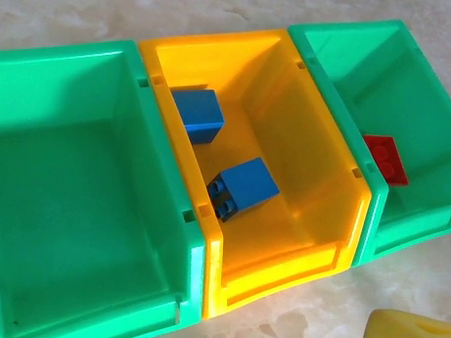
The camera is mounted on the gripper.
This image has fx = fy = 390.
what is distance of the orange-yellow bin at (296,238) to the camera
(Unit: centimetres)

Approximately 30.5 cm.

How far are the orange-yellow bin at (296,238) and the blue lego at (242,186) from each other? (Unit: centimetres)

Just about 6.9 cm.

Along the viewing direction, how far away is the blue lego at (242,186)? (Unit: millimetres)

It's about 278 mm away.

